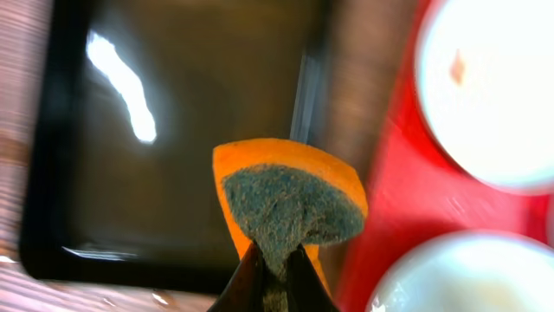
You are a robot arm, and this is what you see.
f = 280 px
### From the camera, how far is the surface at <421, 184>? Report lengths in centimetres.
24.3 cm

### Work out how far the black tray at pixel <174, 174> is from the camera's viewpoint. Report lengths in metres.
0.221 m

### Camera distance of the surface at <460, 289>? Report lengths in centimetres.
24.5 cm

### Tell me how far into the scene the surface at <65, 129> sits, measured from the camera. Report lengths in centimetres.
21.2 cm

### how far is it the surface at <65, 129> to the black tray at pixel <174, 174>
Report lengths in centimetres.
8.8 cm

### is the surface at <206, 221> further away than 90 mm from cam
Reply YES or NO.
YES

